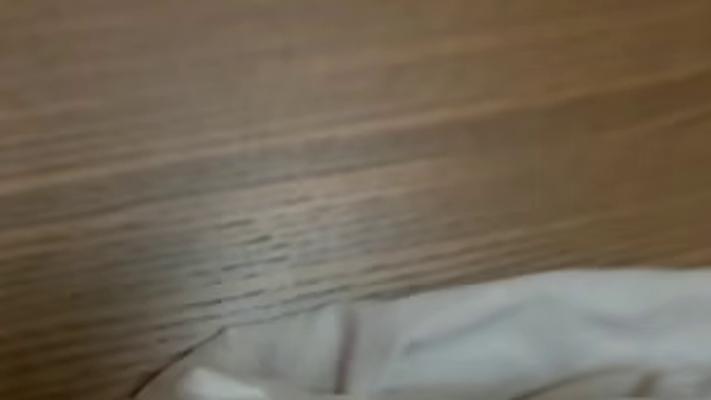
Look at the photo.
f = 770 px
Prompt: the camera and pixel <293, 292> more than 40 centimeters apart? True or false?
Response: False

Prompt: i need the depth for pixel <60, 255>
Response: Roughly 21.1 centimeters

Prompt: What's the distance to pixel <500, 335> from the camera position?
Response: Roughly 23.7 centimeters

Prompt: Is the separation between pixel <366, 196> and the camera under 30 centimeters? True or false?
Response: True

Prompt: What's the distance to pixel <144, 20> from the camera position?
Response: Roughly 22.9 centimeters

